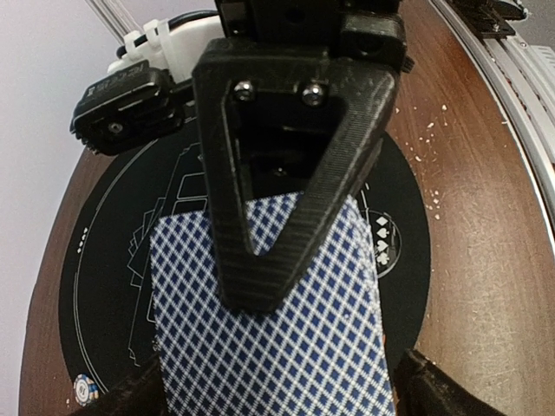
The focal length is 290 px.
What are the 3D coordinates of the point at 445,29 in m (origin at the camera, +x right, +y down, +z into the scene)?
(0.234, -0.274, 0.324)

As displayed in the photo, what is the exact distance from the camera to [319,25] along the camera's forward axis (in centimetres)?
7.6

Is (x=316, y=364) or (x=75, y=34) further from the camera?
(x=75, y=34)

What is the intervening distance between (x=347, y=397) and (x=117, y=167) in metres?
0.462

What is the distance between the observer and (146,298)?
10.97 inches

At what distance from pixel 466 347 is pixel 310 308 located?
174mm

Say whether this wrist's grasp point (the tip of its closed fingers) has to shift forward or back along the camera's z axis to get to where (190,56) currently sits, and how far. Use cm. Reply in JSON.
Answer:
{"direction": "forward", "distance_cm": 1.9}

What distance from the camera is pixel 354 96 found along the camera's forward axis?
2.98 inches

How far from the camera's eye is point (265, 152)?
11.3 centimetres

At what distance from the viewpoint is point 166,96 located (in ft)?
0.361

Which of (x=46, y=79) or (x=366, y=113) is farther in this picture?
(x=46, y=79)

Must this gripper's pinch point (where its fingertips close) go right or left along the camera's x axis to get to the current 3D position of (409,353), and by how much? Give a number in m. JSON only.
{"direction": "right", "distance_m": 0.041}

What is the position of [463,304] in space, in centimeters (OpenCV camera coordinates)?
(13.4, 6.6, 18.6)

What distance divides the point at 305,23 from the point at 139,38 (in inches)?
3.19

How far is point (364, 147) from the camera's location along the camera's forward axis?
0.246 ft

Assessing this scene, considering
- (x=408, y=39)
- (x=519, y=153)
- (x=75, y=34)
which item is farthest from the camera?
(x=75, y=34)

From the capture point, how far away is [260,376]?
0.068 metres

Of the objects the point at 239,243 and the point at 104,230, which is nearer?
the point at 239,243

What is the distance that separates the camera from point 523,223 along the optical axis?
19.2cm

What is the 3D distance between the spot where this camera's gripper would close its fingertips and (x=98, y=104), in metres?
0.131

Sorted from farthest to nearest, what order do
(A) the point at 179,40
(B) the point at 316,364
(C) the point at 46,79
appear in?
(C) the point at 46,79
(A) the point at 179,40
(B) the point at 316,364

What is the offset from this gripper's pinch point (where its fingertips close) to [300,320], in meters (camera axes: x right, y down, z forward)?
(0.003, -0.026, -0.020)

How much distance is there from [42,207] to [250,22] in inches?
21.54

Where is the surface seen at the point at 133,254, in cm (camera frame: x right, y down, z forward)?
(-17.9, 4.5, 31.2)

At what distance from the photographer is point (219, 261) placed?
0.249 feet

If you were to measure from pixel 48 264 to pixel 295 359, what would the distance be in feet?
1.681
